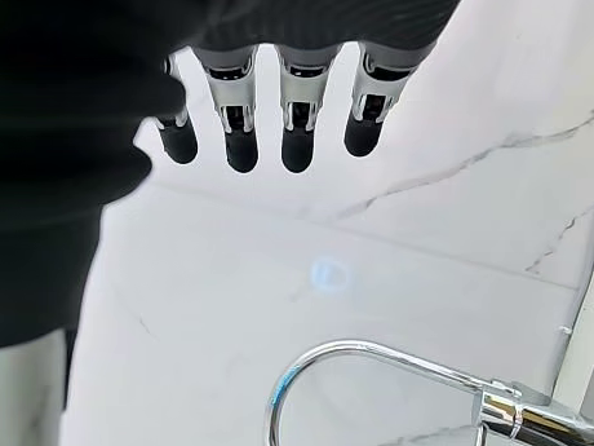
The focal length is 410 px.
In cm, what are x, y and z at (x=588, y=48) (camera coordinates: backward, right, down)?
(-52.5, 35.5, -21.4)

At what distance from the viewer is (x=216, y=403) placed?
2.114 feet

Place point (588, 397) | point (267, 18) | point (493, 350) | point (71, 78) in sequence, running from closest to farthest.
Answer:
point (71, 78)
point (267, 18)
point (588, 397)
point (493, 350)

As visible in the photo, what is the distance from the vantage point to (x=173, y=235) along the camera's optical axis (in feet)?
2.212

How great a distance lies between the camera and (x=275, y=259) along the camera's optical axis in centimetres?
62.6

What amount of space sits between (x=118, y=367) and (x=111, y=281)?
0.152 m

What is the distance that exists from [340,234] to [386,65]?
479 mm

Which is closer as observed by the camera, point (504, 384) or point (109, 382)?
point (504, 384)

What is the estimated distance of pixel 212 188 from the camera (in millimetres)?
658

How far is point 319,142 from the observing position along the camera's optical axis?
613mm

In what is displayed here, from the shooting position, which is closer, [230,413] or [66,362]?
[66,362]

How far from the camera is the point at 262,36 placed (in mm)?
96

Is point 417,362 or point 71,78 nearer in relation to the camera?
point 71,78

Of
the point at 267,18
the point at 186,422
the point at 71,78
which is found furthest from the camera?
the point at 186,422

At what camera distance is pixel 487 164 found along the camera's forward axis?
1.811 ft

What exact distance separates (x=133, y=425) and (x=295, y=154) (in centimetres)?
68.1

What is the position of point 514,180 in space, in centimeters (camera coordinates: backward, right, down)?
(-54.3, 27.6, -5.4)

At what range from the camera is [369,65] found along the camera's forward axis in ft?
0.440

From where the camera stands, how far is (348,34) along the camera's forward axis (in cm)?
9.8

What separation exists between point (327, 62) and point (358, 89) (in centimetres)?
3.2

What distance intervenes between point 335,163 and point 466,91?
196mm

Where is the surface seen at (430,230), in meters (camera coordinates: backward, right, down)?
(-0.568, 0.181, 0.011)

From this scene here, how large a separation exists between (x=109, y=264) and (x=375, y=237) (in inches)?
18.43
